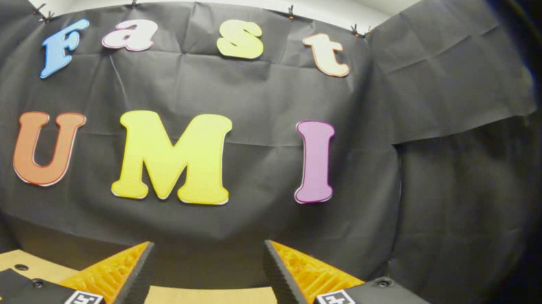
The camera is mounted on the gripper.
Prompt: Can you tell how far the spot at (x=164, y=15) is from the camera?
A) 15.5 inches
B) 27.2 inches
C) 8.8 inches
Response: B) 27.2 inches

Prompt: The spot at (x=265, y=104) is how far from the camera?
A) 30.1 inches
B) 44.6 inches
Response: A) 30.1 inches

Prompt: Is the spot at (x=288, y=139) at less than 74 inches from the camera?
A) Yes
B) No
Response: A) Yes

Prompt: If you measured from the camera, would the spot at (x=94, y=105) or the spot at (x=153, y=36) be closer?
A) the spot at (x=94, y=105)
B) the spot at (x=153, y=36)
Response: A) the spot at (x=94, y=105)

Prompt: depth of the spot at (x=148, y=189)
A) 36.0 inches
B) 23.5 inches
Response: B) 23.5 inches

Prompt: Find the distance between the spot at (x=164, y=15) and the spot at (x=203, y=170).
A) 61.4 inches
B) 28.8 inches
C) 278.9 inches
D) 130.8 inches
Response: B) 28.8 inches

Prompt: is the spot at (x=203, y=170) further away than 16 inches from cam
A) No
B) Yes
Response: B) Yes

